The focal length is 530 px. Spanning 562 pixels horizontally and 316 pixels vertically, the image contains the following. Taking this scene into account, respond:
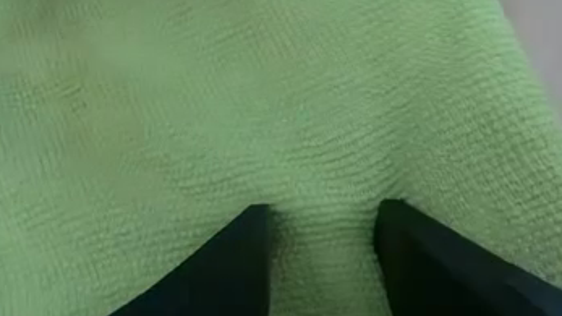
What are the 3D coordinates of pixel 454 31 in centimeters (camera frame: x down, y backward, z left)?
(-2.7, -11.2, -3.7)

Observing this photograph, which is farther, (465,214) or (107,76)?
(107,76)

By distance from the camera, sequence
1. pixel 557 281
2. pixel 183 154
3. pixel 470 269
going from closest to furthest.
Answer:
pixel 470 269, pixel 557 281, pixel 183 154

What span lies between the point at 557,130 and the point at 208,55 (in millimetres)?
77

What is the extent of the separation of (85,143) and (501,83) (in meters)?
0.092

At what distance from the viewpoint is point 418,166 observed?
0.352ft

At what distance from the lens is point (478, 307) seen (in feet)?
0.216

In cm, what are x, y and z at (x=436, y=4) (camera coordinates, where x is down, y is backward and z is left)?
(-3.4, -11.5, -3.4)

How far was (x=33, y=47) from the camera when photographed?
132mm

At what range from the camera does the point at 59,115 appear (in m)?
0.124

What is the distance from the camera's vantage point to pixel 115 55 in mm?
128

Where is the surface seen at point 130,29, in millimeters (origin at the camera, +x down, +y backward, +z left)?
(-32, -130, 38)

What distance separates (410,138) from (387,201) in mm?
14

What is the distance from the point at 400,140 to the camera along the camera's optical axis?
109 mm

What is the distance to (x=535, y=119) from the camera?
0.332 feet

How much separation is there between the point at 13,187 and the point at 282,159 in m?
0.062

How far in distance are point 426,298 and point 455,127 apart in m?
0.039

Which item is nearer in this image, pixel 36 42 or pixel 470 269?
pixel 470 269

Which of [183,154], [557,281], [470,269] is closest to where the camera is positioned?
[470,269]

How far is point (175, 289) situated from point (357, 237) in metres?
0.046

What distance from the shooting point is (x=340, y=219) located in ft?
0.347

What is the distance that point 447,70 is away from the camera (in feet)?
0.359

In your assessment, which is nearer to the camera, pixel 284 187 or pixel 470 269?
pixel 470 269
